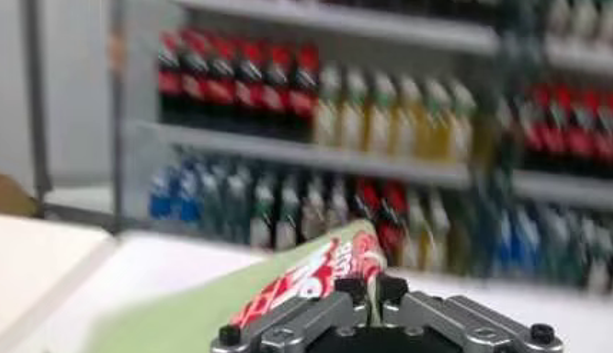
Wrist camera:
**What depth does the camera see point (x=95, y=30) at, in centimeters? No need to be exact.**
183 cm

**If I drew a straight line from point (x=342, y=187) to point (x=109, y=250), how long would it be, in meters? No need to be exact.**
0.94 m

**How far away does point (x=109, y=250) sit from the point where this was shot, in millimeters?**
552 mm

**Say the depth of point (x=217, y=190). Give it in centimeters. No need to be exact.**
133 cm

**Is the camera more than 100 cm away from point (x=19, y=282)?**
No

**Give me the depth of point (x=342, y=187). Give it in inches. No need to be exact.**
56 in

